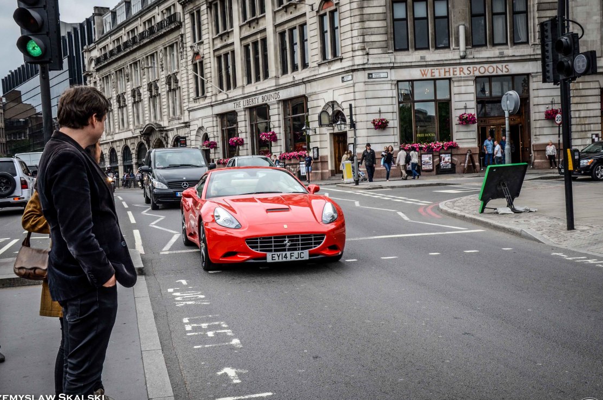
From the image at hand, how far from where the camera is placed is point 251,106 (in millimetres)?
45038

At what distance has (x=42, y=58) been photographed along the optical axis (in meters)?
6.78

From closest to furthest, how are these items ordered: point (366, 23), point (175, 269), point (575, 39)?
1. point (175, 269)
2. point (575, 39)
3. point (366, 23)

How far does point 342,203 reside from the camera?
1988 cm

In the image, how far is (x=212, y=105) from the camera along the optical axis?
5026cm

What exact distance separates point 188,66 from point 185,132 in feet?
19.8

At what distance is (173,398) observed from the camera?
4091mm

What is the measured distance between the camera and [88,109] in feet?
10.5

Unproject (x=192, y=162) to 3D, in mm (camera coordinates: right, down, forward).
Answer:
(-3524, -1227, 21291)

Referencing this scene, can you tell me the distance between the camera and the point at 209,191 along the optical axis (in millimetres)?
9749

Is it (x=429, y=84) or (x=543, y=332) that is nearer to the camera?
(x=543, y=332)

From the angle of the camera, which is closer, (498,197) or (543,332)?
(543,332)

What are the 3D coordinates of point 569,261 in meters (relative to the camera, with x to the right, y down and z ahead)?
(3.58, 0.83, 8.74)

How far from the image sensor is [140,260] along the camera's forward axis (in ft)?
29.9

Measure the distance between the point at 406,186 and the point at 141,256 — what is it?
18170 mm

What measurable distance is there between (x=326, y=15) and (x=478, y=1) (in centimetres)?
834

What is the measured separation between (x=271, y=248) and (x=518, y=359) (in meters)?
4.09

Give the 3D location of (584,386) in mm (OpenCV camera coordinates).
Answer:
(1778, 1170, 4098)

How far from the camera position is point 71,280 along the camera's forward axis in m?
3.13

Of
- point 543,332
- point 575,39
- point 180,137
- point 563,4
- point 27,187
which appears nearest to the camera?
point 543,332

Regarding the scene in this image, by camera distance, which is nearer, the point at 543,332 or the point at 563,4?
the point at 543,332

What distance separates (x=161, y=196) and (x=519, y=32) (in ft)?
78.0

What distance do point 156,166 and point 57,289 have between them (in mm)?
18249
